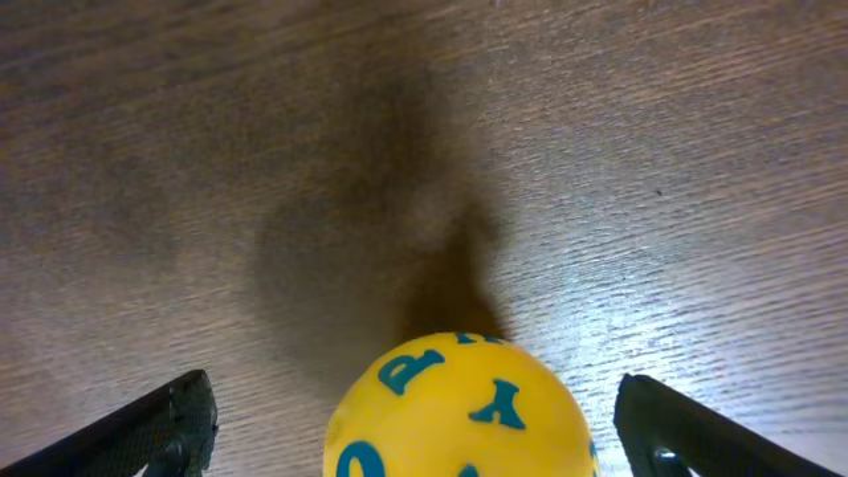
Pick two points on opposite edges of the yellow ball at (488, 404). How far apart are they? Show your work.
Physical span ≈ 5.3 cm
Endpoints: (339, 404), (577, 404)
Apparent span = 577 − 339 = 238 px
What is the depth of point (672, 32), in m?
0.110
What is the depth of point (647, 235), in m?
0.126
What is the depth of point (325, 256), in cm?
12.5
